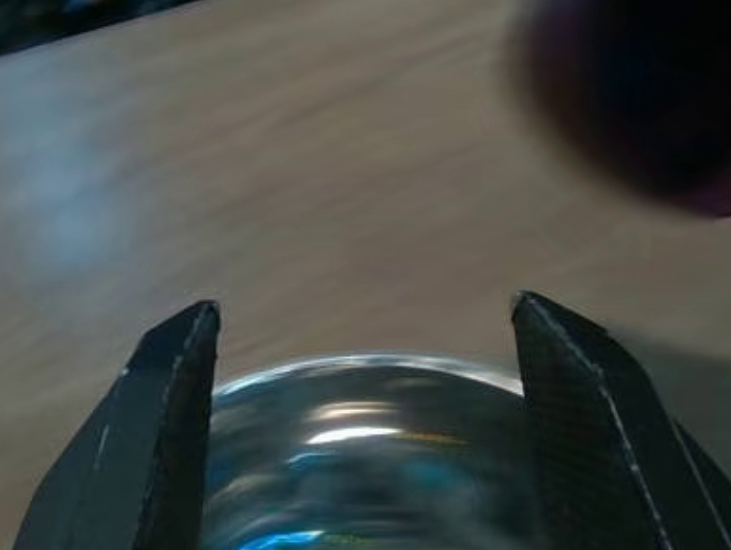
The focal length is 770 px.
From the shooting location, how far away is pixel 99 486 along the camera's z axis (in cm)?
7.1

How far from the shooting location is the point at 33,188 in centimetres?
41.6

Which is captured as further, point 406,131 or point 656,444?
point 406,131

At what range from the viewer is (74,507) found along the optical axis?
7.1 centimetres

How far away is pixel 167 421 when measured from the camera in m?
0.080

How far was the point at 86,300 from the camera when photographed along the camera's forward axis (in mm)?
349

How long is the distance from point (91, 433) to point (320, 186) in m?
0.346

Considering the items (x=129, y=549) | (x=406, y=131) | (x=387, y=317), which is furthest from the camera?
(x=406, y=131)

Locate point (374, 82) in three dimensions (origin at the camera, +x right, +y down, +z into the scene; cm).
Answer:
(0.6, -13.1, 51.6)

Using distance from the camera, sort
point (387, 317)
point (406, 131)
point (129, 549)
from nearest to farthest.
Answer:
point (129, 549) → point (387, 317) → point (406, 131)

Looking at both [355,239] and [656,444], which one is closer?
[656,444]

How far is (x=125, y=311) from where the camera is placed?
1.129 ft

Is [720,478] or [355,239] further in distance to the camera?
[355,239]

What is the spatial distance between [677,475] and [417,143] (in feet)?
1.272

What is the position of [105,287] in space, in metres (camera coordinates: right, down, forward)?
(-0.124, 0.006, 0.357)

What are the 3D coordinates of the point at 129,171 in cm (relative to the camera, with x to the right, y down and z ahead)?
(-13.7, -6.0, 43.3)

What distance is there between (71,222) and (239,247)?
9.5 centimetres

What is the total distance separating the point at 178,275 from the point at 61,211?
9.2cm

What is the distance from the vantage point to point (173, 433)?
0.081 meters

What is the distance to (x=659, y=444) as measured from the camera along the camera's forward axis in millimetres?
79

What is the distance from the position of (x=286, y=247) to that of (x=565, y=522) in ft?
0.963

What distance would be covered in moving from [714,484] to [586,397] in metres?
0.015

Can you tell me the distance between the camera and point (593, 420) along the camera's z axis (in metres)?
0.086
